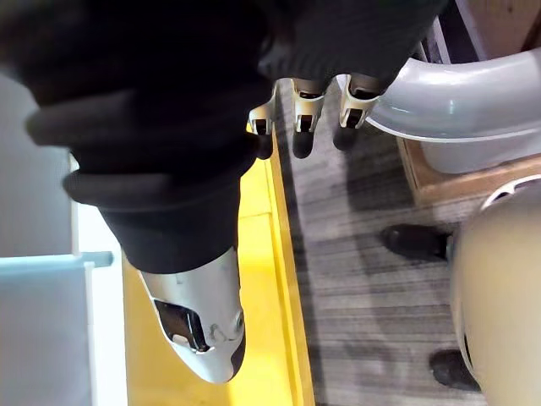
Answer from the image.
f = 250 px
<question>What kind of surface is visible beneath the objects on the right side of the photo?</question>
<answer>The surface is a floor with a streaked, wood-grain pattern.</answer>
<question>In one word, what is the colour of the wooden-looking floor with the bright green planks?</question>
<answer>Grey</answer>
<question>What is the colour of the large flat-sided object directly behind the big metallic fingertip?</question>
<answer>The object is yellow.</answer>
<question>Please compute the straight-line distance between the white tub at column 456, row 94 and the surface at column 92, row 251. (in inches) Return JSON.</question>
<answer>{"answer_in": 42.0}</answer>
